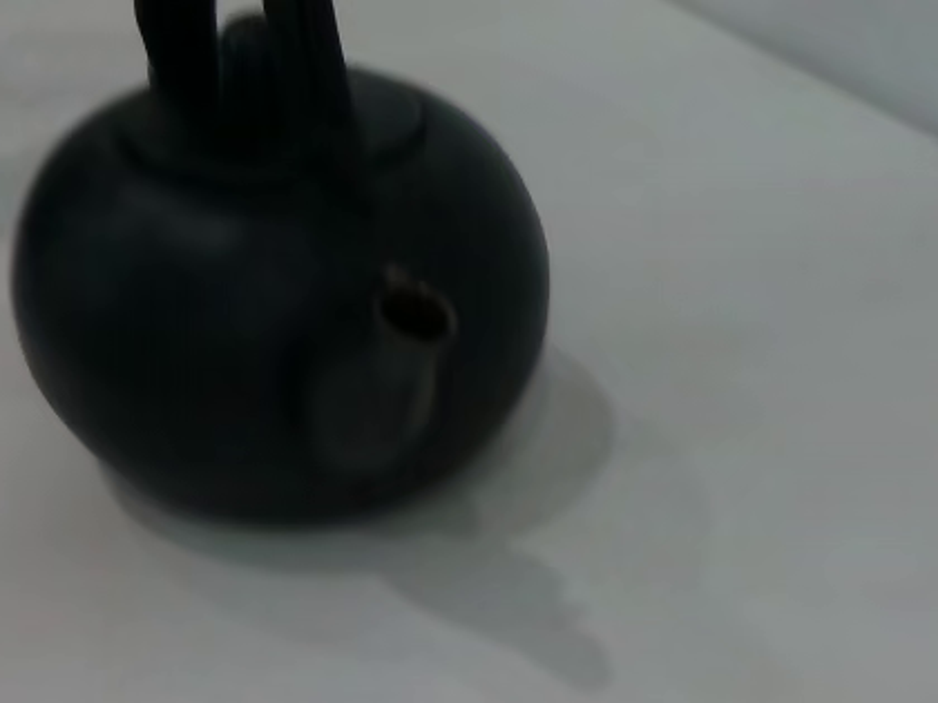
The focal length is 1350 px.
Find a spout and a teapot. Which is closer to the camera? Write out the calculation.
Spout: pixel (391, 364), depth ≈ 25.2 cm
Teapot: pixel (235, 331), depth ≈ 29.1 cm
Comparison: 25.2 < 29.1
Answer: spout
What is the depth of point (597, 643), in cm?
30.8
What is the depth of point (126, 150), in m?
0.31
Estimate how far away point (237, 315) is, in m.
0.29
